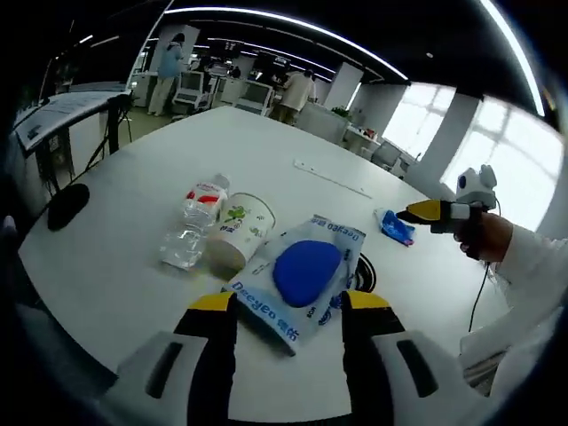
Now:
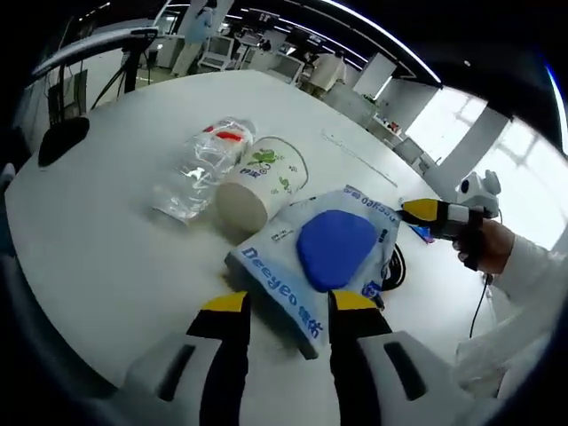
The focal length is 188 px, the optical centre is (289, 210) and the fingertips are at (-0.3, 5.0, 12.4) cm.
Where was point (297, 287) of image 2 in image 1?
[275, 306]
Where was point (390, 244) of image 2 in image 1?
[353, 261]
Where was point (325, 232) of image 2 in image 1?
[295, 260]
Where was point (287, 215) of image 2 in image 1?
[262, 252]
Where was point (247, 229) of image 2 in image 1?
[233, 268]
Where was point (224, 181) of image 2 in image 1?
[210, 236]
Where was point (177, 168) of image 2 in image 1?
[173, 229]
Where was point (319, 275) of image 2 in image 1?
[292, 295]
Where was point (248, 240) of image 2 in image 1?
[235, 277]
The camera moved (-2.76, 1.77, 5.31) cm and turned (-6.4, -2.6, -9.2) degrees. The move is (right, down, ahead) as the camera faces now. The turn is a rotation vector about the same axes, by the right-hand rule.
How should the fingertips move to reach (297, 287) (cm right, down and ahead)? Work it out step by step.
Match in image 1: (275, 306)
Lens distortion: too large to triangulate
Depth by eye ~ 14.2 cm
Right of the camera ~ 0.6 cm
Down from the camera ~ 6.2 cm
From the fingertips = (right, down, depth) - fingertips = (0.6, 6.2, 14.2) - (-0.3, 5.0, 12.4) = (0.9, 1.2, 1.8) cm
Would closing now pinch that exact spot? no
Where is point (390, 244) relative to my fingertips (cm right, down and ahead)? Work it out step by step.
Match in image 1: (353, 261)
Lens distortion: too large to triangulate
Depth by eye ~ 19.5 cm
Right of the camera ~ 11.8 cm
Down from the camera ~ 3.9 cm
From the fingertips = (right, down, depth) - fingertips = (11.8, 3.9, 19.5) - (-0.3, 5.0, 12.4) = (12.1, -1.1, 7.1) cm
Would closing now pinch that exact spot? no
